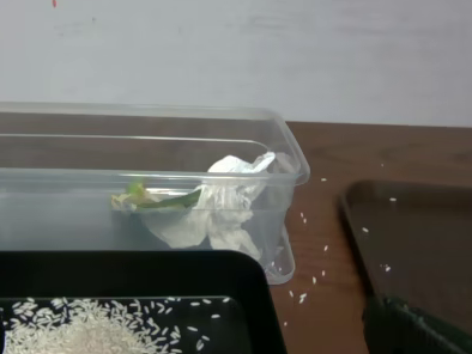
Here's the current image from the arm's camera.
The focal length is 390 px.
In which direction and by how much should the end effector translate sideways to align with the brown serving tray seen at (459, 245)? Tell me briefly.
My estimate is 0.26 m right.

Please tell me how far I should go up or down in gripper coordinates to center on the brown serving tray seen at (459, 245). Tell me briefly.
Shift 0.15 m down.

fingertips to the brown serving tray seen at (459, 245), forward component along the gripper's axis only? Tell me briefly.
The brown serving tray seen at (459, 245) is 0.23 m ahead.

